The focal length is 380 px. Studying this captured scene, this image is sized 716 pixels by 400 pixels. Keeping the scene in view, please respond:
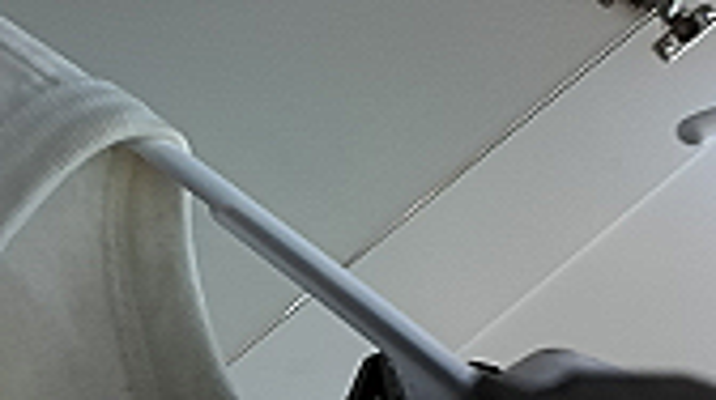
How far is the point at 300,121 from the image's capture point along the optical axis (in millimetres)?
371

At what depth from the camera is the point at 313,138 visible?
0.369 metres

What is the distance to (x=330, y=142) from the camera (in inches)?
14.70

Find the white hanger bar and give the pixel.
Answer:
(308, 265)
